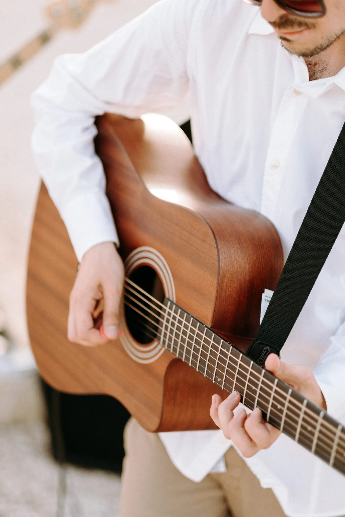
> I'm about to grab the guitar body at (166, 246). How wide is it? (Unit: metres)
0.430 m
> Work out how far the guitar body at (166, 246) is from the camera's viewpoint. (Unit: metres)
1.135 m
